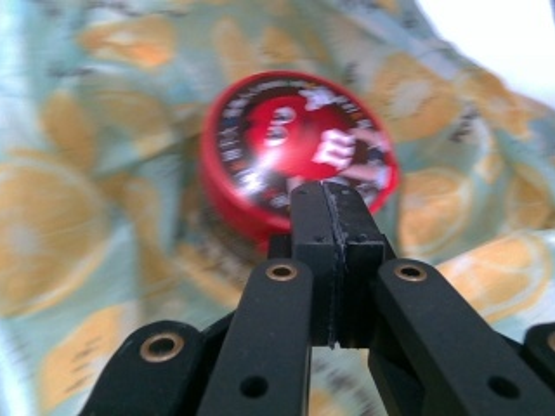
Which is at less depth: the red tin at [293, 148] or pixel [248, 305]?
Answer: Pixel [248, 305].
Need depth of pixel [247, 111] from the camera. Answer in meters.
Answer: 0.123 meters.
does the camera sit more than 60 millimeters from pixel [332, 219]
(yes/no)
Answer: Yes.
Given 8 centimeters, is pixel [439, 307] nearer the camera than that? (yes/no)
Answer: Yes.
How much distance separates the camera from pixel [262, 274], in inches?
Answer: 2.8 inches.
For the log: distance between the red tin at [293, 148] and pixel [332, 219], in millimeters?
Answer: 39 millimeters.
